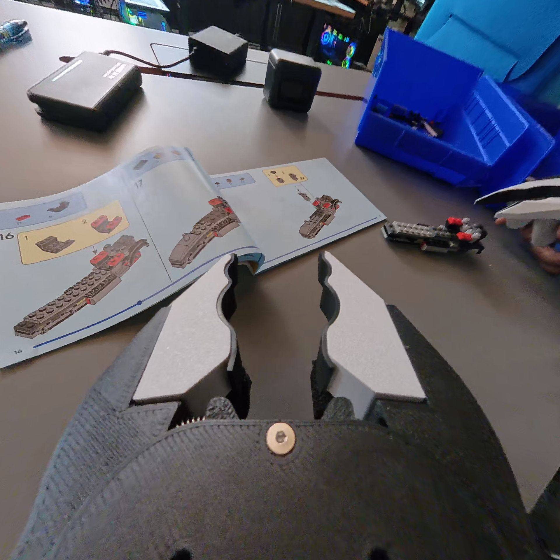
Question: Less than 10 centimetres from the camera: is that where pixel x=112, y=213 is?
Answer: no

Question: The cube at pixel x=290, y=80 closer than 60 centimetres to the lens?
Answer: yes

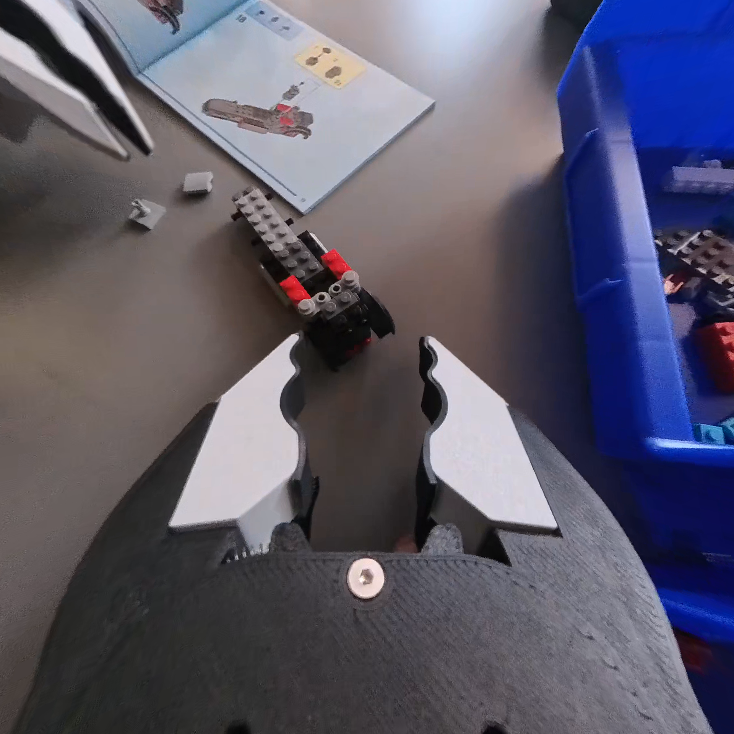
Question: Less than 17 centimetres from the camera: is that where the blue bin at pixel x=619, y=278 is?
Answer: yes

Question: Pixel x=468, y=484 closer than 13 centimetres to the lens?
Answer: yes

